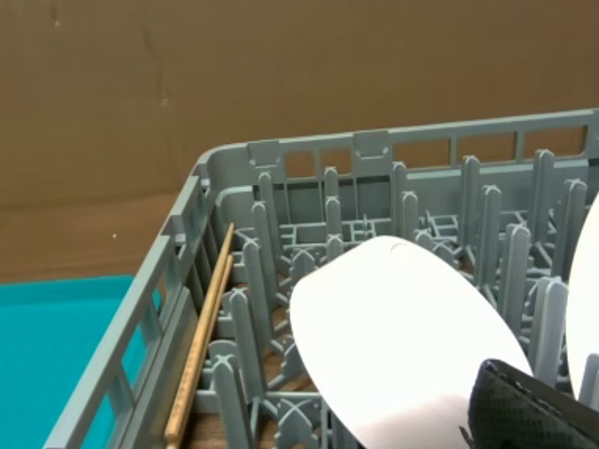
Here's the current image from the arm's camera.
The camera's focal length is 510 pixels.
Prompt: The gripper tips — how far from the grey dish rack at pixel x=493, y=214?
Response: 321 mm

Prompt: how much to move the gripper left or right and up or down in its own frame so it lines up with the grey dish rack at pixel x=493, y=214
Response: 185 mm to the right, 86 mm down

